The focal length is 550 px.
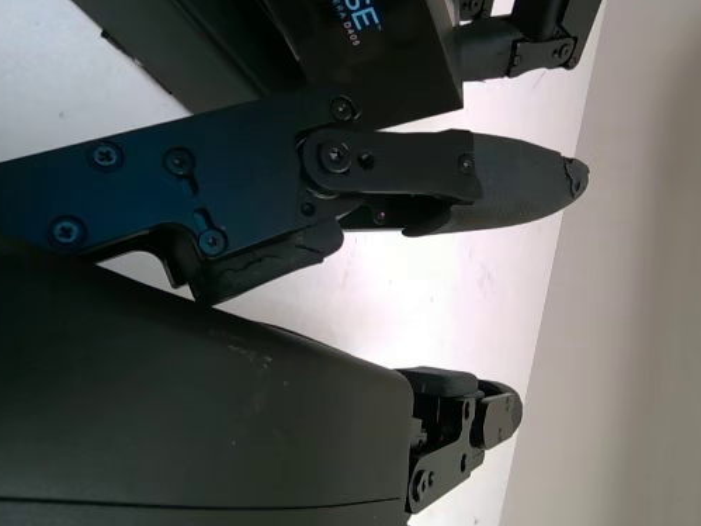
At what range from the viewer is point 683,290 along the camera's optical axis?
2.256ft

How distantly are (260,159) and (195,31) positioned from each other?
8.6 cm

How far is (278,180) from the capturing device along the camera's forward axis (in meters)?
0.084

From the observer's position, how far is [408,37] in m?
0.136

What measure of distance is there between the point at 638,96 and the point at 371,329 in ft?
2.384

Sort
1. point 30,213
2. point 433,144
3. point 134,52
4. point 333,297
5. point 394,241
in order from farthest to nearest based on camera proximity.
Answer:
point 394,241, point 333,297, point 134,52, point 433,144, point 30,213

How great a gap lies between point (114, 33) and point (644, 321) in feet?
2.304

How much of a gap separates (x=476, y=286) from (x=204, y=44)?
35.4cm

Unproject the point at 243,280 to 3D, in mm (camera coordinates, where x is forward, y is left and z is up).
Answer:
(85, 16, -3)

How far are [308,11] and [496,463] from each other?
0.492 meters

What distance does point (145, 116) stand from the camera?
0.179 m

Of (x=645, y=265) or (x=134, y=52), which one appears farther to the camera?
(x=645, y=265)

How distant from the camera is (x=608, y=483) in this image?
630 mm

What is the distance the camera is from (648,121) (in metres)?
0.801

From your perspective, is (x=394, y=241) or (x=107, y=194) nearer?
(x=107, y=194)

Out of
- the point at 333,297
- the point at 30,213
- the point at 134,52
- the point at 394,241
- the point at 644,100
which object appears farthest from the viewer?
the point at 644,100

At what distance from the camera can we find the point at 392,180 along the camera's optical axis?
3.62 inches

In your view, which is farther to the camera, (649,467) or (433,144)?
(649,467)

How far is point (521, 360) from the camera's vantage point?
0.610 m

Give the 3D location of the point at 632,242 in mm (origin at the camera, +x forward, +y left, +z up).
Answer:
(733, -385, 28)

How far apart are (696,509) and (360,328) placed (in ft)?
1.682

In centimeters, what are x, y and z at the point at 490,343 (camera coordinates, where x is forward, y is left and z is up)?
(50.8, -13.0, -7.4)

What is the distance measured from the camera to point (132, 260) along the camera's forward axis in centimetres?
17.9
